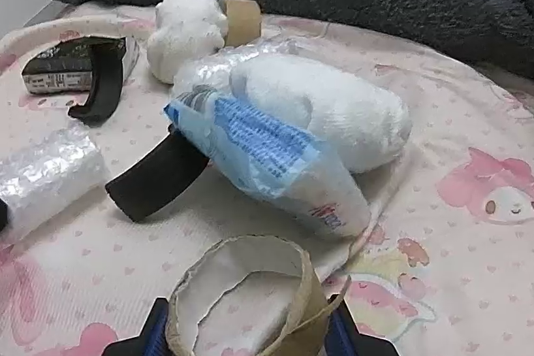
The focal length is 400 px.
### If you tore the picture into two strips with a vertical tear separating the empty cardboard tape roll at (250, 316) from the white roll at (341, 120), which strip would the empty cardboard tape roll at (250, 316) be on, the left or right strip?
left

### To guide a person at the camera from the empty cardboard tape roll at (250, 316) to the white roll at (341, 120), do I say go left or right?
right

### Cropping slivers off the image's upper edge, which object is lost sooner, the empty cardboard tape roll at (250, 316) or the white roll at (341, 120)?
the white roll

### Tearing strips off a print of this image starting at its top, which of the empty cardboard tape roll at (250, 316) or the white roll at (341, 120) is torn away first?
the white roll

